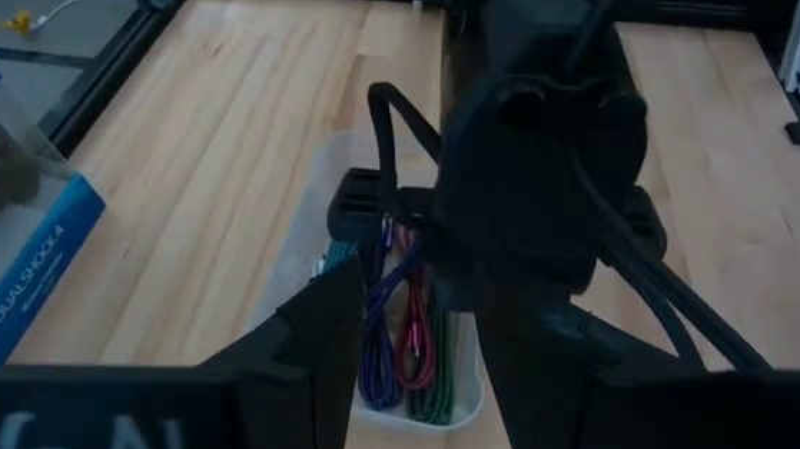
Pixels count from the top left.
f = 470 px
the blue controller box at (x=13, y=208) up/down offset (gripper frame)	down by 0.06 meters
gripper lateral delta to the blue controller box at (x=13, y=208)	left by 0.28 meters
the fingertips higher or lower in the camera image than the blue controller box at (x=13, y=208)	lower
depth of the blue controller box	0.33 meters
